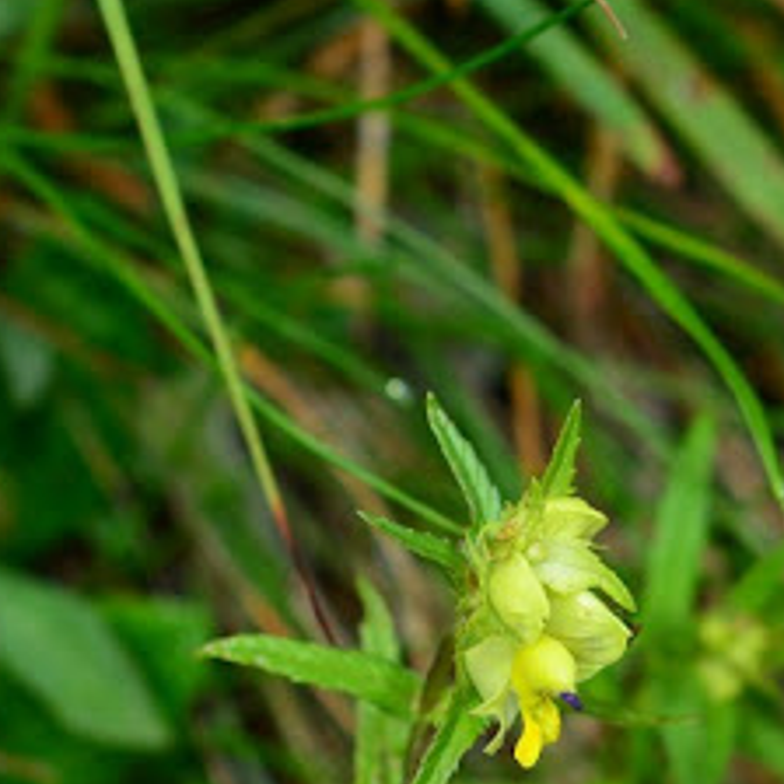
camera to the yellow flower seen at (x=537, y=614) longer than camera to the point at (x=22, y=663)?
no

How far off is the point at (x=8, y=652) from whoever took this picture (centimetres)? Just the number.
36.3

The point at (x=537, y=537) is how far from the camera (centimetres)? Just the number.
23.1

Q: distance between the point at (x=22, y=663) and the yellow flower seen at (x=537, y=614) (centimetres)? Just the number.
15.4

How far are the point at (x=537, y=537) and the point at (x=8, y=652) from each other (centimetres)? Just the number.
15.0

